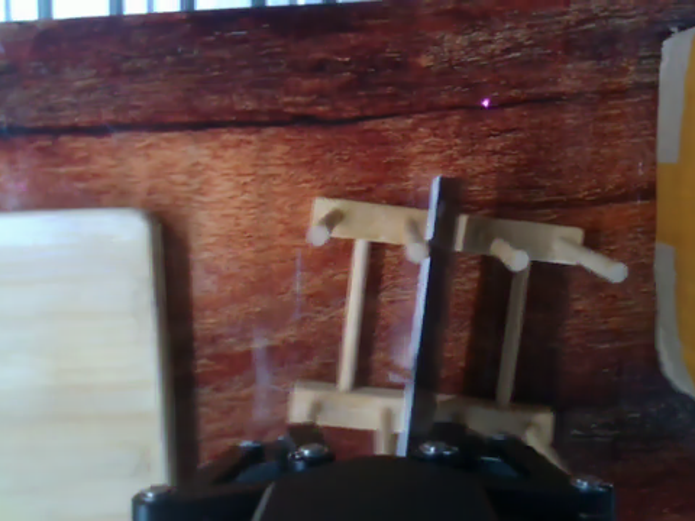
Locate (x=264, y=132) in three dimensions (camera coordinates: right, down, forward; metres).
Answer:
(-0.048, -0.074, 0.381)

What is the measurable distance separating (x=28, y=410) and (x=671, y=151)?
0.388 m

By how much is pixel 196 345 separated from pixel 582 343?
0.234 metres

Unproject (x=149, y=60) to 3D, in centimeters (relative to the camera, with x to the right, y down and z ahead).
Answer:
(-11.1, -11.3, 37.7)

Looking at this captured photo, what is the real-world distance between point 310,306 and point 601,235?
0.180 metres

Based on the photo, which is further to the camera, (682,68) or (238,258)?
(238,258)

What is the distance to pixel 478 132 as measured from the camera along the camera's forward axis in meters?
0.379

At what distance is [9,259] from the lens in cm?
37.6

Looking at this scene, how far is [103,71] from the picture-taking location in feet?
1.243

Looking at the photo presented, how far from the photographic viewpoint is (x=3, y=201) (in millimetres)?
389

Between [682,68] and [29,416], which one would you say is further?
[29,416]

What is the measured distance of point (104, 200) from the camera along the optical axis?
38.8cm

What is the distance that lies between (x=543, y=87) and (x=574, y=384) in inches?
7.10

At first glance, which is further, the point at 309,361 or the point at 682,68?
the point at 309,361

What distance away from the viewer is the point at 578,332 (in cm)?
39.3

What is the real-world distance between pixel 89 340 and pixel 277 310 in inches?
4.16

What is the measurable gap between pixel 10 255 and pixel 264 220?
0.456ft

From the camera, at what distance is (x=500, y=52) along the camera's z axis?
14.68 inches

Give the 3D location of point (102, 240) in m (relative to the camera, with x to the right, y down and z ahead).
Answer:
(-0.136, -0.011, 0.374)

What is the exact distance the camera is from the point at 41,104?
1.253 feet

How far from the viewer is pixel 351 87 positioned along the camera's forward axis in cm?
37.7
